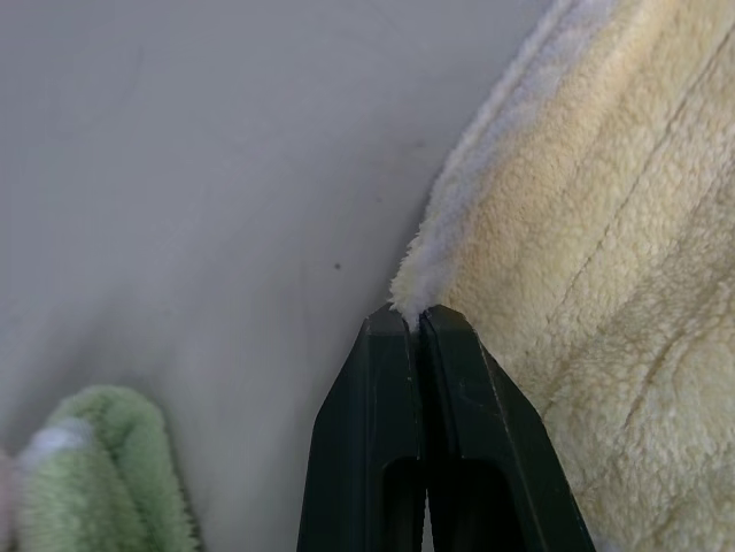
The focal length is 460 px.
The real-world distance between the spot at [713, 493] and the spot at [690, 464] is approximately 0.2 inches.
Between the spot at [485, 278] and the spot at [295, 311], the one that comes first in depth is the spot at [485, 278].
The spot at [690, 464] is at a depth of 3.0 inches.
